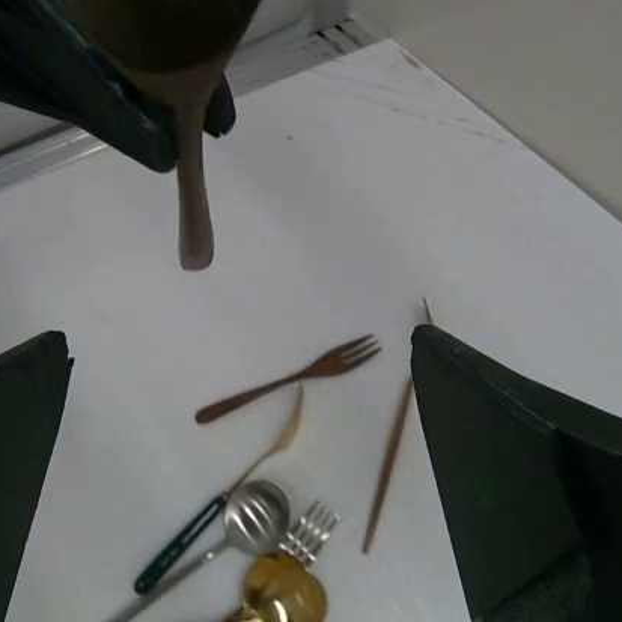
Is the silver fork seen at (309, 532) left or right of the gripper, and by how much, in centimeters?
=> Right: 4.0 centimeters
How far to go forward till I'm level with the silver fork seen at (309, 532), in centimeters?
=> About 4.4 centimeters
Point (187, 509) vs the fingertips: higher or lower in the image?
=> Lower
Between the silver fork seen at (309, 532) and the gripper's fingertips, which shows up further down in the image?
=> The silver fork seen at (309, 532)
